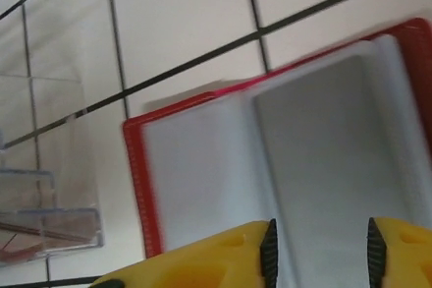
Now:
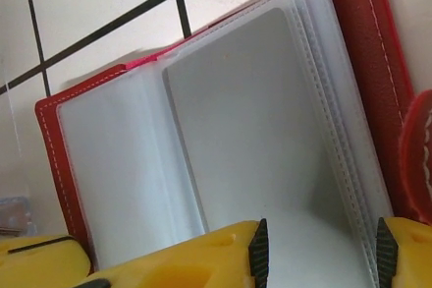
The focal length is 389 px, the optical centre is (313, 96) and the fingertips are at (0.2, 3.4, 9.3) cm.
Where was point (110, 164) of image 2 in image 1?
[193, 176]
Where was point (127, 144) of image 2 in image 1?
[212, 158]
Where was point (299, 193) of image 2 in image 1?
[373, 197]
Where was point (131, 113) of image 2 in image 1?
[217, 132]
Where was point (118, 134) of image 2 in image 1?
[203, 150]
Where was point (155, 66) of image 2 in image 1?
[243, 94]
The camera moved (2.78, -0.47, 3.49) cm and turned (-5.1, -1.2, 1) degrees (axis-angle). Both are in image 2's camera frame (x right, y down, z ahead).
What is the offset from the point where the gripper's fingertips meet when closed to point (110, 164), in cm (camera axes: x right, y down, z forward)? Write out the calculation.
In image 1: (193, 176)
Lens distortion: small
Without the rotation = (193, 176) rotated by (5.1, 1.2, -1) degrees = (205, 142)
Disparity in x = 205 - 110 = 95 px
Pixels from centre = 205 - 313 = -108 px
Depth = (focal length · move right - pixels from centre · move ahead) / disparity = (389 · 2.78 - (-108) · 3.49) / 95 = (1081.42 - (-376.92)) / 95 = 1458.34 / 95 = 15.4 cm
Right of the camera = (x - centre x) · depth / focal length = (110 - 313) · 15.4 / 389 = -8.0 cm
Down from the camera = (y - centre y) · depth / focal length = (164 - 96) · 15.4 / 389 = 2.7 cm
Offset = (right, down, depth) - fingertips = (-8.0, 2.7, 15.4) - (0.2, 3.4, 9.3) = (-8.2, -0.7, 6.1) cm
Between the fingers? no
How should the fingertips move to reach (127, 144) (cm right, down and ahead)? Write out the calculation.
In image 1: (212, 158)
Lens distortion: small
Without the rotation = (212, 158) rotated by (5.1, 1.2, -1) degrees = (222, 124)
Disparity in x = 222 - 127 = 95 px
Pixels from centre = 222 - 313 = -91 px
Depth = (focal length · move right - pixels from centre · move ahead) / disparity = (389 · 2.78 - (-91) · 3.49) / 95 = (1081.42 - (-317.59)) / 95 = 1399.01 / 95 = 14.7 cm
Right of the camera = (x - centre x) · depth / focal length = (127 - 313) · 14.7 / 389 = -7.0 cm
Down from the camera = (y - centre y) · depth / focal length = (144 - 96) · 14.7 / 389 = 1.8 cm
Offset = (right, down, depth) - fingertips = (-7.0, 1.8, 14.7) - (0.2, 3.4, 9.3) = (-7.2, -1.6, 5.4) cm
Between the fingers? no
